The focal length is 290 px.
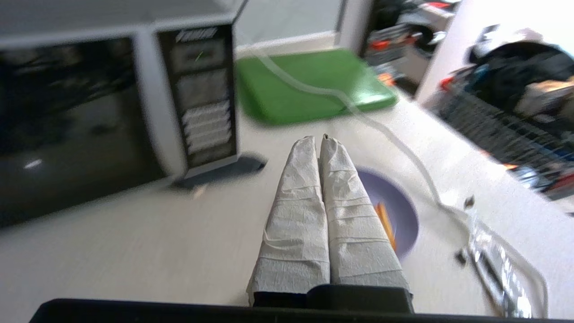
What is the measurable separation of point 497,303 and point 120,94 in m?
0.598

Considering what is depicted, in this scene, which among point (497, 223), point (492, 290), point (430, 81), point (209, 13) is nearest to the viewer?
point (209, 13)

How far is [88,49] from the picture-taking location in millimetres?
311

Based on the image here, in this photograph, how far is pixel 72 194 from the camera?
1.368 ft

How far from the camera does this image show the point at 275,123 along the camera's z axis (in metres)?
0.632

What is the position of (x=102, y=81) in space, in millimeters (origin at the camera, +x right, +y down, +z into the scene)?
(-220, -97, 342)

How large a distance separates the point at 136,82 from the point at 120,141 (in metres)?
0.094

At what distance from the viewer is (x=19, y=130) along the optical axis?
1.085 feet

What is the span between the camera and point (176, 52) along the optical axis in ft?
1.187

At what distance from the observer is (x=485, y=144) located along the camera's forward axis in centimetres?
105.2

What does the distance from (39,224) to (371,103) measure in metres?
0.670

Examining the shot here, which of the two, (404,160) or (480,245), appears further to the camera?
(404,160)

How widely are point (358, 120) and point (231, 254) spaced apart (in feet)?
1.362

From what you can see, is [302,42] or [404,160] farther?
[302,42]

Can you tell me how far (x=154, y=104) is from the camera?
1.278 ft

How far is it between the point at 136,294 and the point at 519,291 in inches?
21.78

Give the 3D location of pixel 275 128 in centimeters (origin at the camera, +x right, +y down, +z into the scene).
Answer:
(-2.8, -7.4, 62.7)

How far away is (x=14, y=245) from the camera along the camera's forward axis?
1.349 ft

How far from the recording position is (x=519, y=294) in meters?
0.430

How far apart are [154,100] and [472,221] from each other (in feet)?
1.826

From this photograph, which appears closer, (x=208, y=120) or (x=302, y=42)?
(x=208, y=120)

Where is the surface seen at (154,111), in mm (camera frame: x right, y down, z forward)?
(-184, -70, 396)

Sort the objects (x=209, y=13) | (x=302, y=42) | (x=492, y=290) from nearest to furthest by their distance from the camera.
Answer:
(x=209, y=13), (x=492, y=290), (x=302, y=42)
